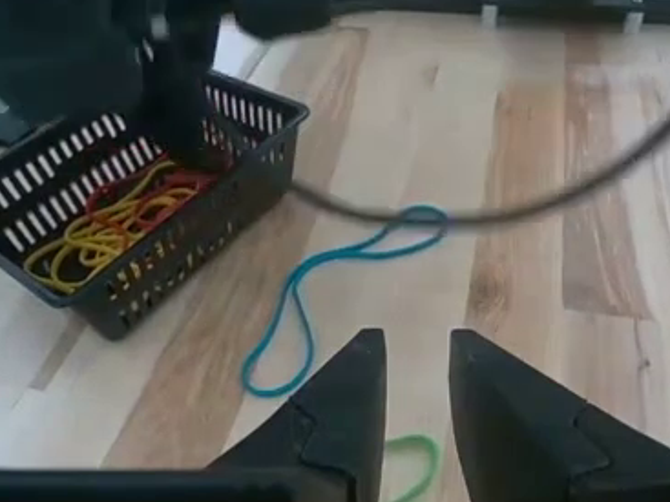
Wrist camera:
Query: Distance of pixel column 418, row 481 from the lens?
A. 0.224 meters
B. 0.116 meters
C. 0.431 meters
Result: A
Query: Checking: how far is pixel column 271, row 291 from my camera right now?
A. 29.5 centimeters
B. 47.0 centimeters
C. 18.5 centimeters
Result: A
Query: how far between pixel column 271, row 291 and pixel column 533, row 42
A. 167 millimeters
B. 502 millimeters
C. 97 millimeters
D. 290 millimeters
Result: D
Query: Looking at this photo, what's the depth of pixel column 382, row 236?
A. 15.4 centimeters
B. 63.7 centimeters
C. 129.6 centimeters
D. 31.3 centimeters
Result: D
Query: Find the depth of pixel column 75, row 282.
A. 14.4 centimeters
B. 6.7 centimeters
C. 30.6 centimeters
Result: C
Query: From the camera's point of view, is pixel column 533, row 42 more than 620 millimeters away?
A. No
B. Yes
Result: A
